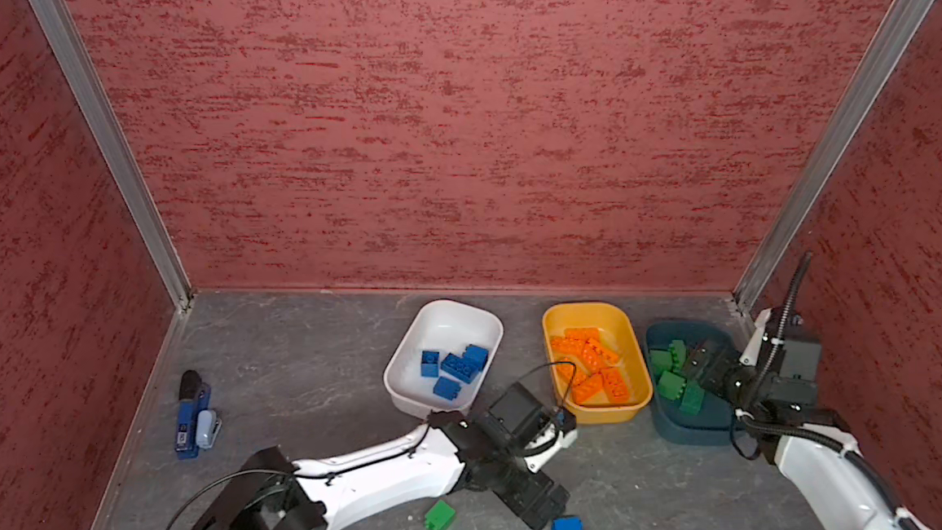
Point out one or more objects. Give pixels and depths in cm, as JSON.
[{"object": "green lego large", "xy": [439, 515], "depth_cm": 90.4}]
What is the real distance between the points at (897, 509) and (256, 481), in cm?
52.0
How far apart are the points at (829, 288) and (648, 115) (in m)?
0.439
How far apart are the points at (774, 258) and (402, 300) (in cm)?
74.8
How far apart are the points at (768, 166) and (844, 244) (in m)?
0.184
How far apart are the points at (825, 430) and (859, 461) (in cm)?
6.6
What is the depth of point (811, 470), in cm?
57.5
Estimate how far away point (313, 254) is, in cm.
119.7
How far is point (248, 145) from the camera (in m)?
1.010
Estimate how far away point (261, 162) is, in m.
1.033
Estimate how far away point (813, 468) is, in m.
0.571
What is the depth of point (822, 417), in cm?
63.0
